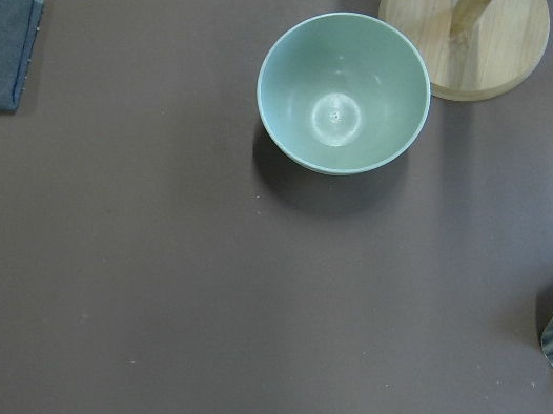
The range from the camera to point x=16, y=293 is 16 inches.
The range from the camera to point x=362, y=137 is 17 inches.
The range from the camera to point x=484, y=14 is 18 inches.
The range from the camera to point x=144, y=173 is 17 inches.
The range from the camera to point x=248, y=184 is 17 inches.
